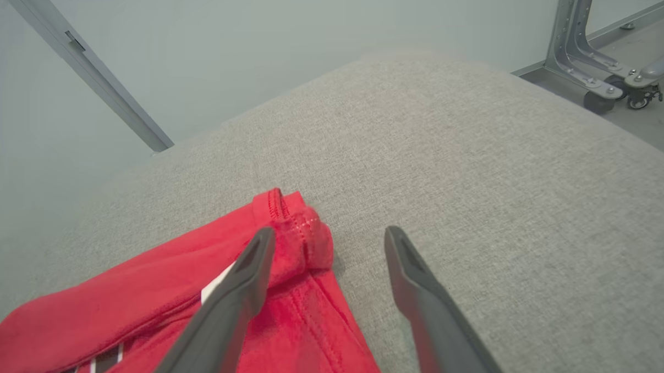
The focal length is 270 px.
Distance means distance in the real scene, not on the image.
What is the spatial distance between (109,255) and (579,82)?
0.96 meters

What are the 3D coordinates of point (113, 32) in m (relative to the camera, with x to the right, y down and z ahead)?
(-0.382, -0.270, 0.473)

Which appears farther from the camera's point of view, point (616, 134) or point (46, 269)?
point (46, 269)

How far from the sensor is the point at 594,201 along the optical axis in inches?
5.69

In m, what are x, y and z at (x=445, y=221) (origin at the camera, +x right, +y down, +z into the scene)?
(0.065, 0.020, 0.157)

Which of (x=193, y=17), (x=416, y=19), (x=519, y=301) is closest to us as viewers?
(x=519, y=301)

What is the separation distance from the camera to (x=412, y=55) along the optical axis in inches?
12.68

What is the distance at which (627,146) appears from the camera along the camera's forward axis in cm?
16.4

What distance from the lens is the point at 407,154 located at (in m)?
0.20

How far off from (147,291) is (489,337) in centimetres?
17.5

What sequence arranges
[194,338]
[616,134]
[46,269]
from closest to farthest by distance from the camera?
[194,338] < [616,134] < [46,269]

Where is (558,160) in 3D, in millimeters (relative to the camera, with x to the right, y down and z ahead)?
(140, -16, 170)

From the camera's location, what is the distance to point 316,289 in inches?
5.16

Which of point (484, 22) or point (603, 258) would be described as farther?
point (484, 22)

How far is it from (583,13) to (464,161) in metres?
0.80

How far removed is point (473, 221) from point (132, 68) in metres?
0.63

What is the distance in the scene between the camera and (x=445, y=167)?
0.19 m

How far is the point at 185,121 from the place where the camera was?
60.2 cm

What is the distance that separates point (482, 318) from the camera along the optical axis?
118 millimetres

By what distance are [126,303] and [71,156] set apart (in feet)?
2.16

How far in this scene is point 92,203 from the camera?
291mm

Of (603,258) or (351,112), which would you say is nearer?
(603,258)

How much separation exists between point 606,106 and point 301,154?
78.1 centimetres
